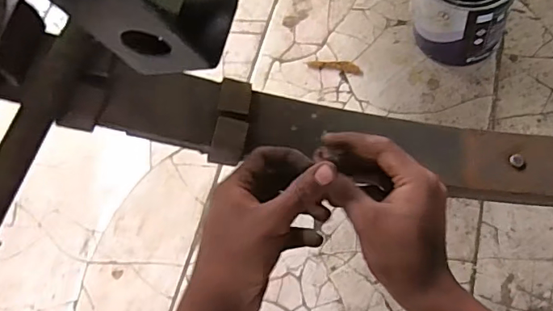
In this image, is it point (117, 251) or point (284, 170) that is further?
point (117, 251)

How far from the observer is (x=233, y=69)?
81.7 centimetres

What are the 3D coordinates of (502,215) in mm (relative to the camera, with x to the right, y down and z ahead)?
(323, 87, 634)

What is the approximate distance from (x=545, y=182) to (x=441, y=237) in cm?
13.9

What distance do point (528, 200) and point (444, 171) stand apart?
86mm

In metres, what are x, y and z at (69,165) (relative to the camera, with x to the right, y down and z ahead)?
(-0.309, 0.012, 0.833)

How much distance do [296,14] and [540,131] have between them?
0.450 m

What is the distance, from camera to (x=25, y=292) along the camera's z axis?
76.7 cm

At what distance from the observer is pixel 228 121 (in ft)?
1.397

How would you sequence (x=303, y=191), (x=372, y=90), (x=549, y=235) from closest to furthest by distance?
(x=303, y=191), (x=549, y=235), (x=372, y=90)

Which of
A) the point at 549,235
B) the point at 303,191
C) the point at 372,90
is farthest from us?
the point at 372,90

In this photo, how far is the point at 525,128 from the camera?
0.662 metres

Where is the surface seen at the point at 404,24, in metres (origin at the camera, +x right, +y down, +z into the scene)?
(0.213, -0.221, 0.763)

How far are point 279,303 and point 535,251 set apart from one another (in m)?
0.363

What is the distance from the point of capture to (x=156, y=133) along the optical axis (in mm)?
422

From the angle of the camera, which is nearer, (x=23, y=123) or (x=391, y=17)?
(x=23, y=123)

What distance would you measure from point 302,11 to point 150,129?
48.4 centimetres

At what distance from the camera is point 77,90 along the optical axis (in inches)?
15.66

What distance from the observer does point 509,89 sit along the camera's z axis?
0.689m

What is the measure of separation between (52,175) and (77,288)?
0.186 m

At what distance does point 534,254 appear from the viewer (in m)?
0.606

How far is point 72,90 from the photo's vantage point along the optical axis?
396mm

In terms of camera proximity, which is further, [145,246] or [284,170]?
[145,246]
